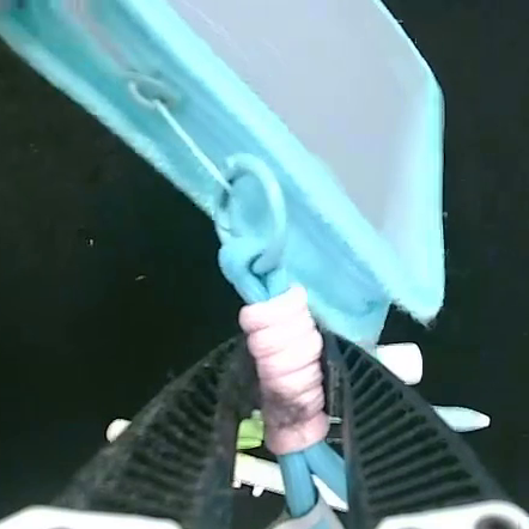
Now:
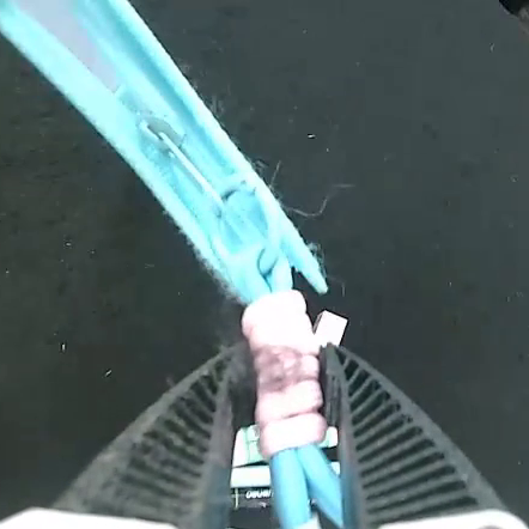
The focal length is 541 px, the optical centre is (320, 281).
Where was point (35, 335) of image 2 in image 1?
[66, 241]
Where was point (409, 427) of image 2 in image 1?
on the gripper
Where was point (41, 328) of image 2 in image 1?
[74, 233]
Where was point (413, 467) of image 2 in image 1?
on the gripper
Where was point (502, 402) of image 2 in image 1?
out of view
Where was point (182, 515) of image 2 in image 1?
on the gripper
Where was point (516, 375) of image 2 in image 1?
out of view
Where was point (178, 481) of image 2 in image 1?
on the gripper
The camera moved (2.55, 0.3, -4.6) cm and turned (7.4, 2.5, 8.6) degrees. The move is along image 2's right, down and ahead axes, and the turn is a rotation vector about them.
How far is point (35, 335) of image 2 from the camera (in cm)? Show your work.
In image 1: (66, 241)
Lens distortion: small
Corrected for the turn = (66, 241) rotated by (-7.4, -2.5, -8.6) degrees = (38, 352)
Parallax in y = 352 - 335 = 17 px
Pixels from centre = 352 - 281 = 71 px
Depth = (focal length * move down - pixels from centre * move ahead) / parallax = (541 * 0.3 - 71 * (-4.6)) / 17 = (162.3 - (-326.6)) / 17 = 488.9 / 17 = 28.8 cm
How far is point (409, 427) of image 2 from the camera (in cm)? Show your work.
In image 1: it moves with the camera, so can't triangulate
Depth by eye ~ 9.8 cm
